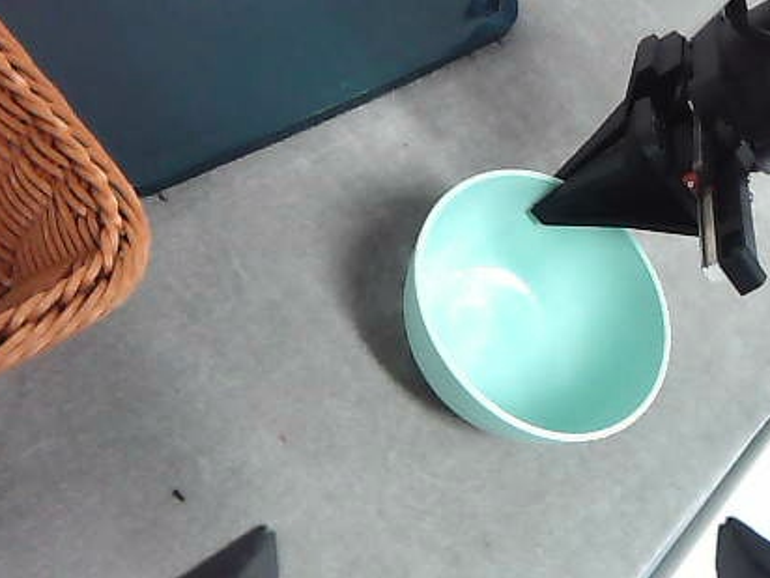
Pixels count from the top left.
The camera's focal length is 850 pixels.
Query: Which side edge of the frame is the brown wicker basket at [19, 242] farthest from: right or left?
Result: right
Query: If the image were cropped to keep only x >= width / 2, would the part of the brown wicker basket at [19, 242] be cut out?
Result: yes
